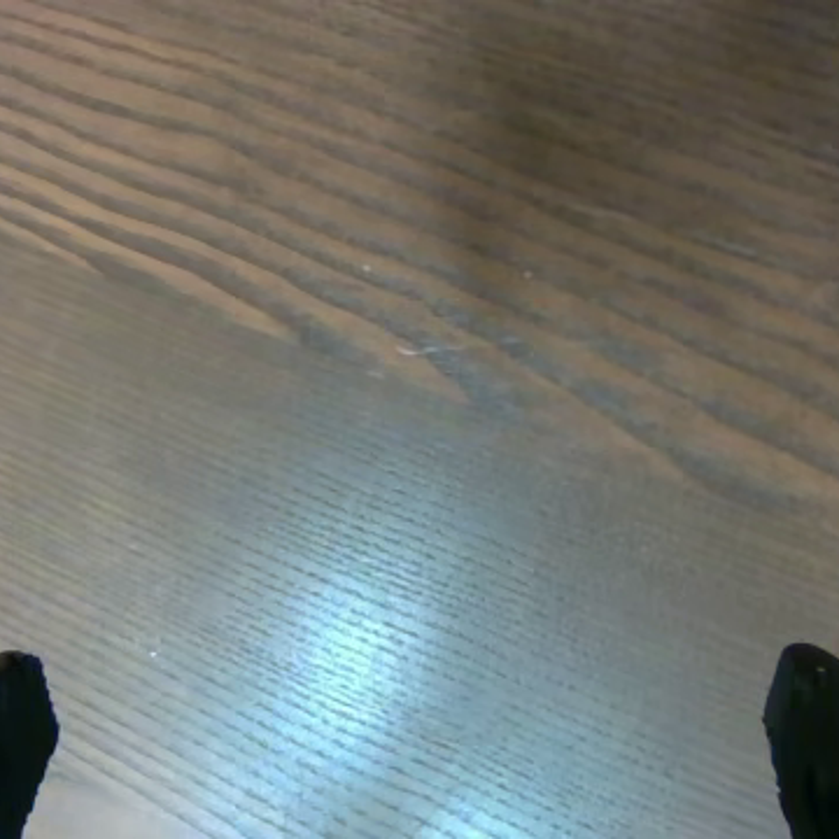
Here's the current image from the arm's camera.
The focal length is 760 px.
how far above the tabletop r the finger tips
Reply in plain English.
The fingertips are 153mm off the tabletop.
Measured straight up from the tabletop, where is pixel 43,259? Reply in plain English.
Measured up from the tabletop, pixel 43,259 is at 0mm.
